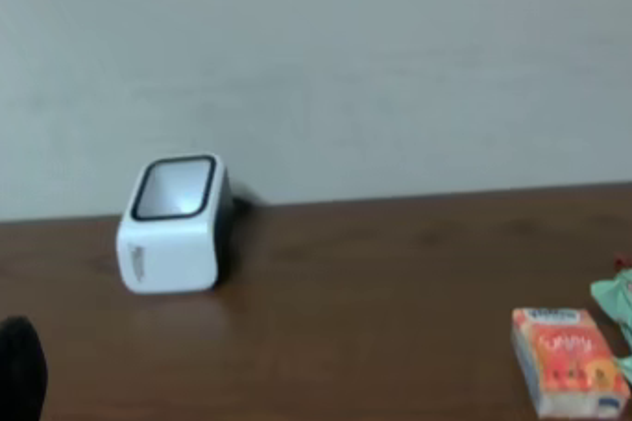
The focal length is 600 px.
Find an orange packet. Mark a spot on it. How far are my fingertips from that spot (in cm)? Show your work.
Where the fingertips would meet: pixel (326, 358), depth ≈ 9.5 cm
Orange packet: pixel (577, 383), depth ≈ 34.8 cm
Ahead = object depth − fingertip depth = 34.8 − 9.5 = 25.3 cm
Right of the fingertips ≈ 14.6 cm
Down from the fingertips ≈ 10.8 cm
Total distance = √(ahead² + right² + down²) = √(25.3² + 14.6² + 10.8²) = 31.1 cm
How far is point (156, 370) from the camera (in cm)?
44.5
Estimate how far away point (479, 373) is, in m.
0.40
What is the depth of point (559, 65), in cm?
58.7
